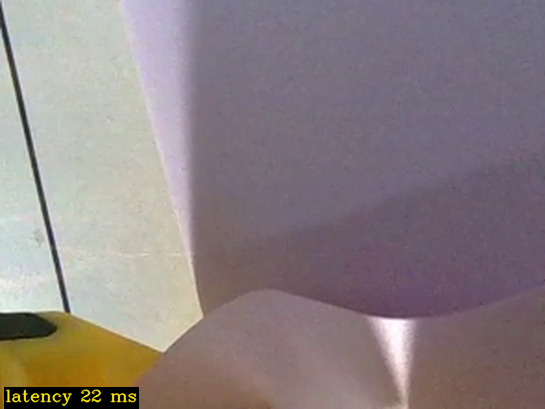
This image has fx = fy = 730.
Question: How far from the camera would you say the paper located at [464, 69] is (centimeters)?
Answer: approximately 6.9 centimetres

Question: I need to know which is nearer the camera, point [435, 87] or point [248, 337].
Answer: point [435, 87]

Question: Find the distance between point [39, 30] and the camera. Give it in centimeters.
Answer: approximately 15.5 centimetres

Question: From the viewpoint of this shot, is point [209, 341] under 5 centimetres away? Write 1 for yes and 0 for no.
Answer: 0

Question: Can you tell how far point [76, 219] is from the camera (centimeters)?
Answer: approximately 16.2 centimetres

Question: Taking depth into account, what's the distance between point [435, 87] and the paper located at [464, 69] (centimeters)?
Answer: approximately 0.4 centimetres

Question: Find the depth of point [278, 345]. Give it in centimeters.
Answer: approximately 9.8 centimetres

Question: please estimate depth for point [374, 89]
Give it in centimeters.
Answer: approximately 8.0 centimetres

